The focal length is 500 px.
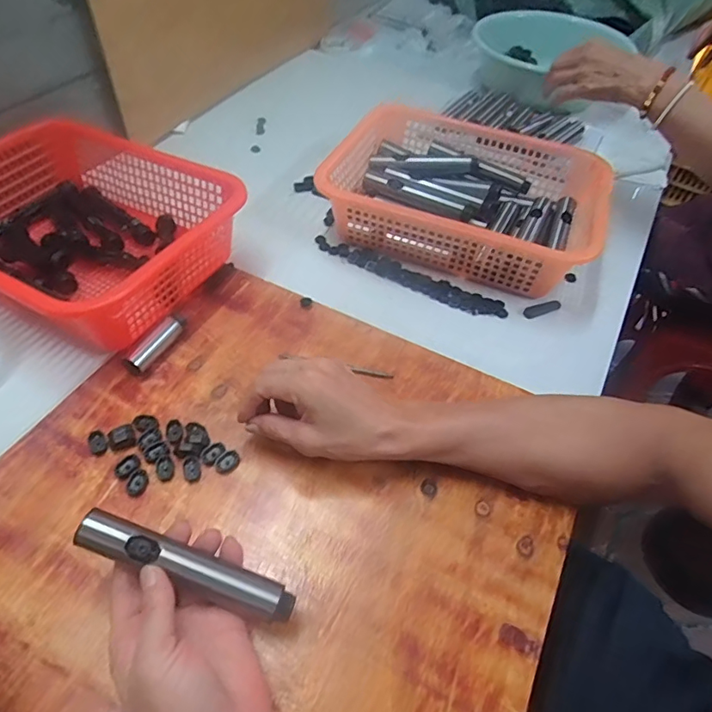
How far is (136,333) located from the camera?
510mm

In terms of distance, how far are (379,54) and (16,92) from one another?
2.436 ft

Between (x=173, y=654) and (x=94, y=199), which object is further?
(x=94, y=199)

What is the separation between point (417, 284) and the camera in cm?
61.4

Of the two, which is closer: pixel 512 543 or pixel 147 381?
pixel 512 543

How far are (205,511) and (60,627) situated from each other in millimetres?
121

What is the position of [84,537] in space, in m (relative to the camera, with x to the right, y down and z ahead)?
(-0.180, 0.120, 0.333)

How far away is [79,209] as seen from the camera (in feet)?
2.084

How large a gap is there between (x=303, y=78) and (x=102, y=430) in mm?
746

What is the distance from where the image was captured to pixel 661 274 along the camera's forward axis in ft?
3.015

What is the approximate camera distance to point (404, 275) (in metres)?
0.622

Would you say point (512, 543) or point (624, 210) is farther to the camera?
point (624, 210)

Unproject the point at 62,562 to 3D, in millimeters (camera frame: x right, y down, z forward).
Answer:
(-223, 157, 382)

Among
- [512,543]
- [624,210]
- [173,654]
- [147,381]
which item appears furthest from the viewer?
[624,210]

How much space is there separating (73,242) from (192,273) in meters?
0.139

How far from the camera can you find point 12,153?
618 mm

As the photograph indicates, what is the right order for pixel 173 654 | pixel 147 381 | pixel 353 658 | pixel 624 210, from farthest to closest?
pixel 624 210 → pixel 147 381 → pixel 353 658 → pixel 173 654

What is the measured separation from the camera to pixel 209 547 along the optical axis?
352 millimetres

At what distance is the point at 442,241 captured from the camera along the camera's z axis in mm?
597

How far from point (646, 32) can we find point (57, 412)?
1427 millimetres

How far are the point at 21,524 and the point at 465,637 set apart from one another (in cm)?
35.3

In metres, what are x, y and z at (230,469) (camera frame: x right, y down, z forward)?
(-0.109, 0.099, 0.438)

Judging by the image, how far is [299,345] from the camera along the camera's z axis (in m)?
0.530
